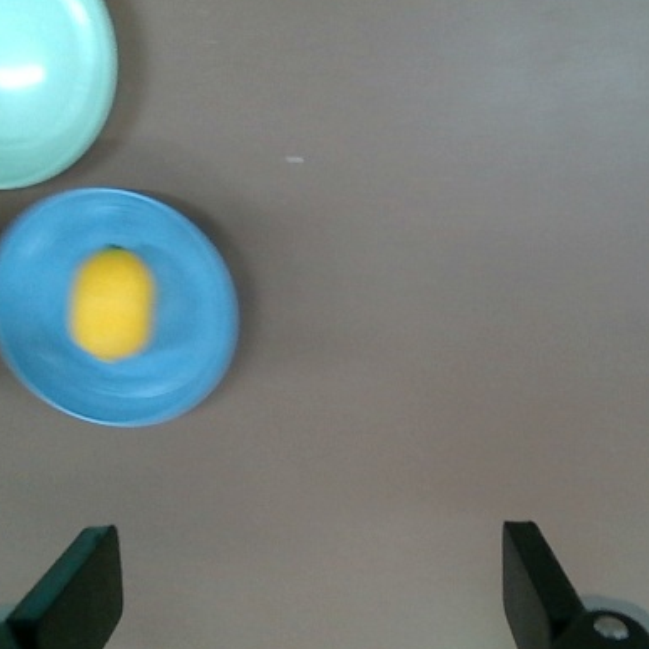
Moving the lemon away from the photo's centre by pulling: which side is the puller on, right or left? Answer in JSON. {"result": "left"}
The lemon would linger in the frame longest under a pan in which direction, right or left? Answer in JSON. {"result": "left"}
